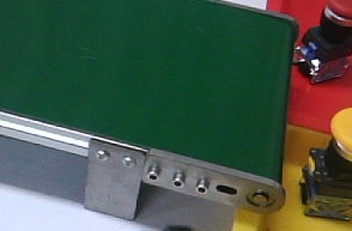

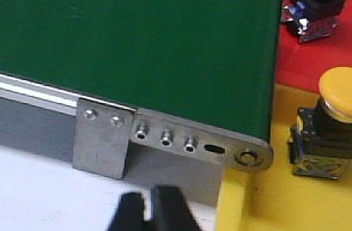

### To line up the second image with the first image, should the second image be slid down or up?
down

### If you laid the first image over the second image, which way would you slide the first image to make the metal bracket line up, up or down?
up

